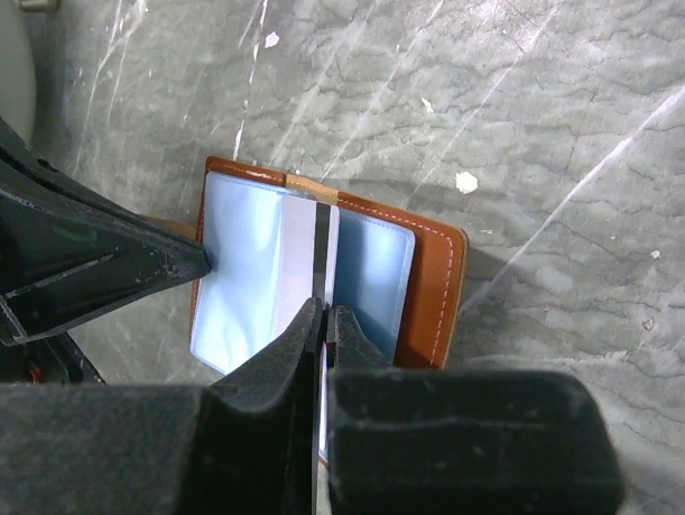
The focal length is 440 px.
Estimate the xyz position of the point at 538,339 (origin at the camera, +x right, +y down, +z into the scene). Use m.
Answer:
(0.059, 0.024, 0.130)

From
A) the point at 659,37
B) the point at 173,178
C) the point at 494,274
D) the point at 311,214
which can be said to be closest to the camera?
the point at 659,37

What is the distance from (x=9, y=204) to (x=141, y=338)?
14.1 centimetres

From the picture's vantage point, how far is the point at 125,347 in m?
0.307

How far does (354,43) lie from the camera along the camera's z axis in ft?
0.539

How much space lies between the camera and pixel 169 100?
0.808ft

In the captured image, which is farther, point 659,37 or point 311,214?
point 311,214

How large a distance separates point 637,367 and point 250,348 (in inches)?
5.97

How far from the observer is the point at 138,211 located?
10.99 inches

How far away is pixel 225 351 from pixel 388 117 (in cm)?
13.4

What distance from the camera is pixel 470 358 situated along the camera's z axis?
145 millimetres

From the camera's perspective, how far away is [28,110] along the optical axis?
1.076ft

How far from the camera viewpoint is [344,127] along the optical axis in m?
0.170

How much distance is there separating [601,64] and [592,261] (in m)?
0.053

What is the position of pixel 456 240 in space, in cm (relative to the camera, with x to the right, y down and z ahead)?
(3.5, -0.5, 13.4)

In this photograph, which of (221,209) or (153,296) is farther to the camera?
(153,296)

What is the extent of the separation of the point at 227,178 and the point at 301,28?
0.073 meters

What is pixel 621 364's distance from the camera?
0.117 m

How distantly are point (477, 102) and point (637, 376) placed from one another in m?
0.090

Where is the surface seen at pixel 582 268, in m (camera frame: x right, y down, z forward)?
(0.067, 0.003, 0.122)

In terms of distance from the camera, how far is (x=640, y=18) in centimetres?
10.9

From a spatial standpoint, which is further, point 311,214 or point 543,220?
point 311,214

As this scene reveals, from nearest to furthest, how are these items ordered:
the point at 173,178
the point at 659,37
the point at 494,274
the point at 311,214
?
the point at 659,37, the point at 494,274, the point at 311,214, the point at 173,178
